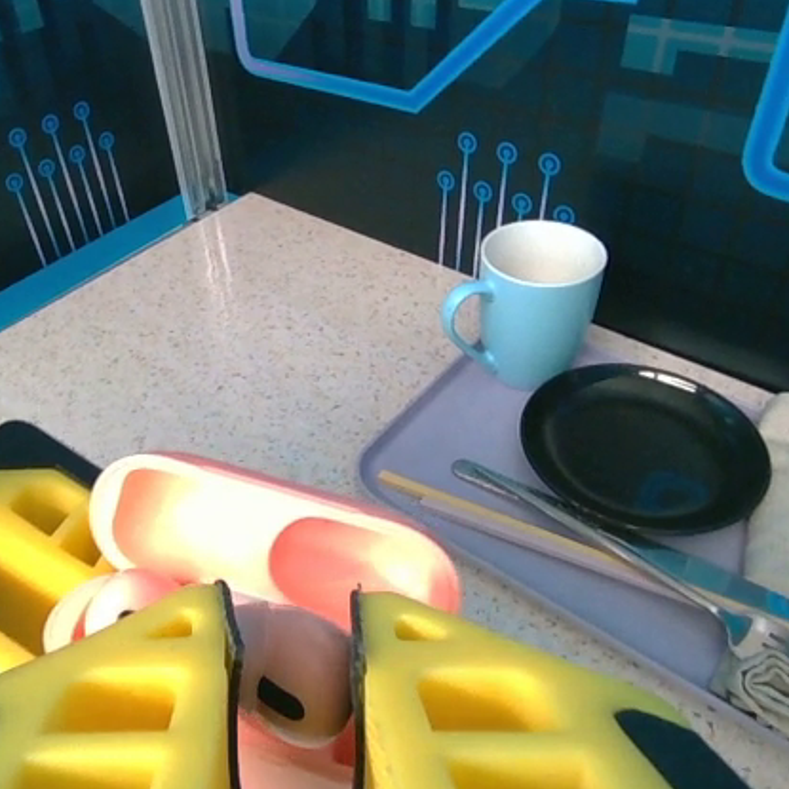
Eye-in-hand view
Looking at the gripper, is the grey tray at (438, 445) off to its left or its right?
Hmm, right.
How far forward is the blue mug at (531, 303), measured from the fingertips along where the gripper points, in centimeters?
38.7 centimeters ahead.
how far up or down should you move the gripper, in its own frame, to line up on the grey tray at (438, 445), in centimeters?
Move the gripper 21.3 centimeters down.
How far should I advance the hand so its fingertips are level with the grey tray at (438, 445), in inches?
Something like 14.5 inches.
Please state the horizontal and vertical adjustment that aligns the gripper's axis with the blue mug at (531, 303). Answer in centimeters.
Move 15.8 centimeters to the right and 11.4 centimeters down.
